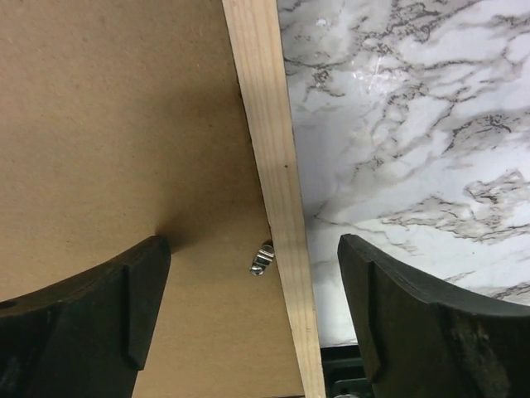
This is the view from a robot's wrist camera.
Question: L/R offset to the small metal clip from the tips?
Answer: Right: 4 millimeters.

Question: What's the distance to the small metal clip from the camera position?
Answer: 159 millimeters.

